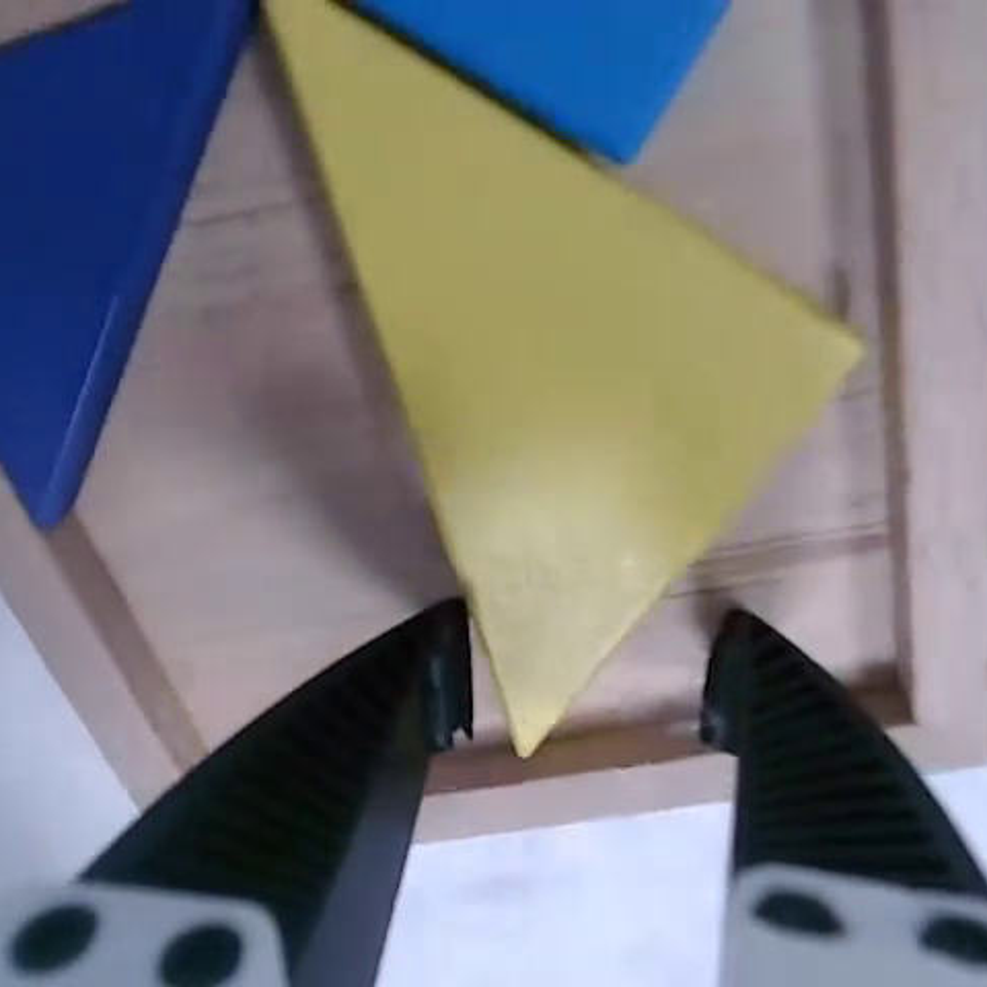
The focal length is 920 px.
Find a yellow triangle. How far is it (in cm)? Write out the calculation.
Location: (572, 391)
Endpoints: (394, 379), (743, 261)
Size in pixels = √((743 − 394)² + (379 − 261)²) = 368 px
Actual size ≈ 4.0 cm
Depth = focal length × actual size ÷ size in pixels = 920 × 4.0 ÷ 368 = 10.0 cm
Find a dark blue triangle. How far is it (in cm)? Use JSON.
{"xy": [17, 225], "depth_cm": 10.2}
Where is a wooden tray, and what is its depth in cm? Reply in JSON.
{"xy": [953, 309], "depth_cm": 10.0}
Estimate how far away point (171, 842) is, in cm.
8.4
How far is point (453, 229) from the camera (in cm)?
9.8
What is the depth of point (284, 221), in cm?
10.4
